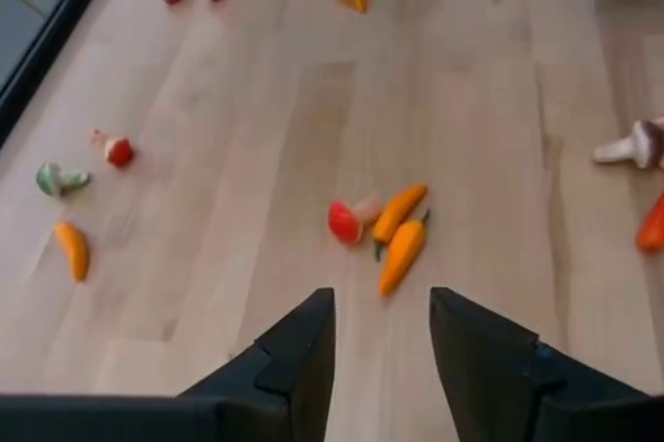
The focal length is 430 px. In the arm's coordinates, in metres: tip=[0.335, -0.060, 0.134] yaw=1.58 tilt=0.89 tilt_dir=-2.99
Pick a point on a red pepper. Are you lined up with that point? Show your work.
Red pepper: pixel (659, 223)
Where the gripper would land if it went straight down: (408, 406)
Gap right in the picture: about 0.147 m
Gap up in the picture: about 0.088 m
Picture right, in the arm's axes = (cos(yaw), sin(yaw)) = (cos(1.58), sin(1.58)) = (-0.009, 1.000)
Picture up, in the arm's axes = (-sin(yaw), cos(yaw)) = (-1.000, -0.009)
Move = gap right * picture right + gap up * picture up = 0.147 * (-0.009, 1.000) + 0.088 * (-1.000, -0.009) = (-0.089, 0.146) m
Target = tip + move = (0.335, -0.060) + (-0.089, 0.146) = (0.246, 0.086) m
Length of the move = sqrt((-0.089)^2 + 0.146^2) = 0.171 m
Lined up (within 0.02 m)? 0.171 >= 0.02, so no
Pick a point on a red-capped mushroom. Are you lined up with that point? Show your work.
Red-capped mushroom: pixel (117, 148)
Where the gripper would land if it went straight down: (408, 406)
Gap right in the picture: about -0.223 m
Gap up in the picture: about 0.205 m
Picture right, in the arm's axes = (cos(yaw), sin(yaw)) = (cos(1.58), sin(1.58)) = (-0.009, 1.000)
Picture up, in the arm's axes = (-sin(yaw), cos(yaw)) = (-1.000, -0.009)
Move = gap right * picture right + gap up * picture up = -0.223 * (-0.009, 1.000) + 0.205 * (-1.000, -0.009) = (-0.203, -0.225) m
Target = tip + move = (0.335, -0.060) + (-0.203, -0.225) = (0.132, -0.285) m
Length of the move = sqrt((-0.203)^2 + (-0.225)^2) = 0.303 m
Lined up (within 0.02 m)? 0.303 >= 0.02, so no
